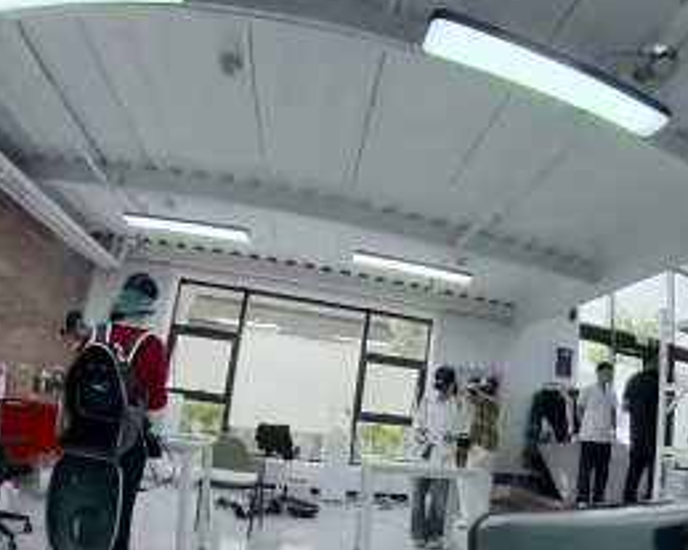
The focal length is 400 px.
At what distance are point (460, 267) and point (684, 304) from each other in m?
4.543

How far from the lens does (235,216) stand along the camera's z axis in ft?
14.500

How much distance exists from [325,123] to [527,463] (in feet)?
15.688

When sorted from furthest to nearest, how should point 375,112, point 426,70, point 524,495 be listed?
point 524,495 > point 375,112 > point 426,70

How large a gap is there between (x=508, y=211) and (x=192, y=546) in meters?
3.635

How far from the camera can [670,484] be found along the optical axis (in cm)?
173.7

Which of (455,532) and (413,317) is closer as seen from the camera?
(455,532)

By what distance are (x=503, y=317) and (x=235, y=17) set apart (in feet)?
15.579

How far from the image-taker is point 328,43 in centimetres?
216.6

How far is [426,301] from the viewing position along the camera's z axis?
5.417m

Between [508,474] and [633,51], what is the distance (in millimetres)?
4995

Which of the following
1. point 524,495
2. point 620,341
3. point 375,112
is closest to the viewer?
point 375,112

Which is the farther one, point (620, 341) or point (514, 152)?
point (620, 341)

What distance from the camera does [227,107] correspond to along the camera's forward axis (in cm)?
281.1

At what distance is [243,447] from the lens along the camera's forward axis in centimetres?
291.9

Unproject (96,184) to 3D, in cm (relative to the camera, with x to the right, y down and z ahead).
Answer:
(-227.2, -88.1, 367.0)

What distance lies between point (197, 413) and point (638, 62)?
5591 mm

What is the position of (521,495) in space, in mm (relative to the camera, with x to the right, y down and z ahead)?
(2272, 2895, 4376)

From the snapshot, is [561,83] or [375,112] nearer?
[561,83]

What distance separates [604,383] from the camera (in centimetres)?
339.0

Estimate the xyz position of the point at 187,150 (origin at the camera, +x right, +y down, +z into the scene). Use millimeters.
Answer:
(-1280, -1025, 3353)

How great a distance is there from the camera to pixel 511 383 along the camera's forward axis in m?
4.998

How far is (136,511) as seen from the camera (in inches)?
119.79
